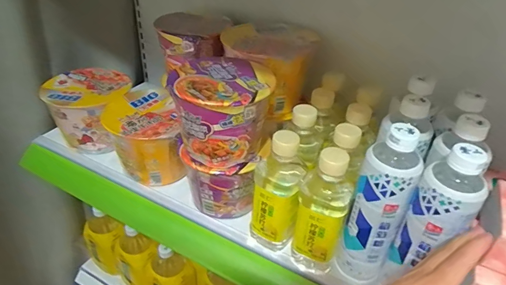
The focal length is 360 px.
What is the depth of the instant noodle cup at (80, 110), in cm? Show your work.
Edge pixels: (40, 87), (132, 87)
True size: about 16.9 cm
Size in pixels = 132 - 40 = 92 px
Distance = focal length * true size / size in pixels = 360 * 16.9 / 92 = 66.1 cm
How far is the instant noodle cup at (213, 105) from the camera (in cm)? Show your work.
Edge pixels: (165, 86), (275, 85)
True size: about 14.8 cm
Size in pixels = sqrt((275 - 165)^2 + (86 - 85)^2) = 110 px
Distance = focal length * true size / size in pixels = 360 * 14.8 / 110 = 48.4 cm
